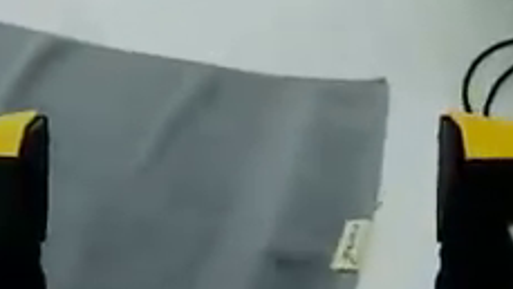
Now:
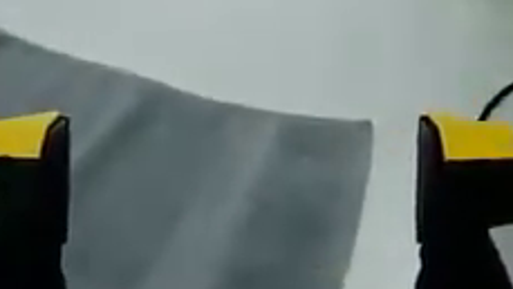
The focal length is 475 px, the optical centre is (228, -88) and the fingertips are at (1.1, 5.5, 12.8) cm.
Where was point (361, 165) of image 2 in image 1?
[381, 109]
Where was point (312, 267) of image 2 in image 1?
[353, 184]
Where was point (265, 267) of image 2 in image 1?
[319, 187]
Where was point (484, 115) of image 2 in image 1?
[470, 74]
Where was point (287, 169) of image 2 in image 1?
[327, 118]
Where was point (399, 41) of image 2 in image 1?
[400, 20]
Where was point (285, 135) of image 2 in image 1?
[322, 94]
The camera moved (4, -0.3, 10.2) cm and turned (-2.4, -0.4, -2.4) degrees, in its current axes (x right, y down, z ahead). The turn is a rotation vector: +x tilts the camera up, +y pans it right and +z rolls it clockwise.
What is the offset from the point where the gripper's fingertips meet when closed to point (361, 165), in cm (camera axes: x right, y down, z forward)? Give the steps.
Match in image 1: (381, 109)
Lens distortion: too large to triangulate
Depth ~ 24.9 cm
Right of the camera ~ 8.0 cm
Down from the camera ~ 15.3 cm
Offset = (right, down, depth) - fingertips = (8.0, 15.3, 24.9) - (1.1, 5.5, 12.8) = (6.9, 9.8, 12.1) cm
Would closing now pinch that exact spot? no
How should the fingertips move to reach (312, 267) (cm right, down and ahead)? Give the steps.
Match in image 1: (353, 184)
Lens distortion: too large to triangulate
Depth ~ 19.2 cm
Right of the camera ~ 4.3 cm
Down from the camera ~ 18.5 cm
Offset = (right, down, depth) - fingertips = (4.3, 18.5, 19.2) - (1.1, 5.5, 12.8) = (3.2, 13.0, 6.4) cm
Would closing now pinch that exact spot? no
